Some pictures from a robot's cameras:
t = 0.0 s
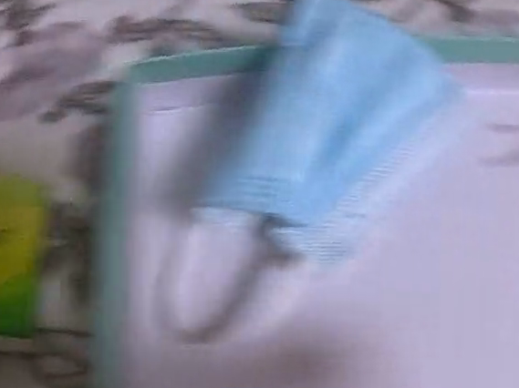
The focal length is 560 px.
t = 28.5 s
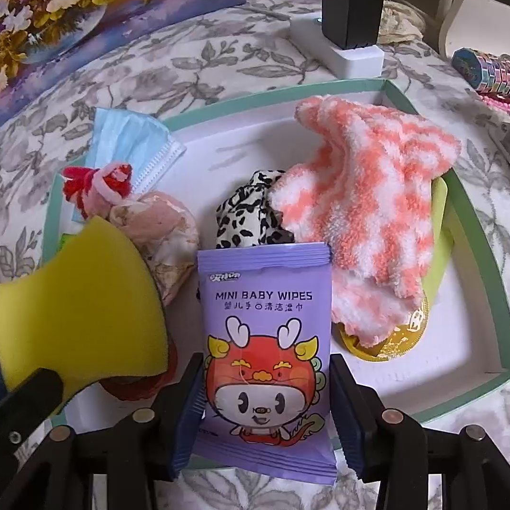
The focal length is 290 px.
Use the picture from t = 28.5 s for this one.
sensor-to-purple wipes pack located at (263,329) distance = 10.8 cm.
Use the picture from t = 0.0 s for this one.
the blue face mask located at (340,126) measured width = 5.7 cm.
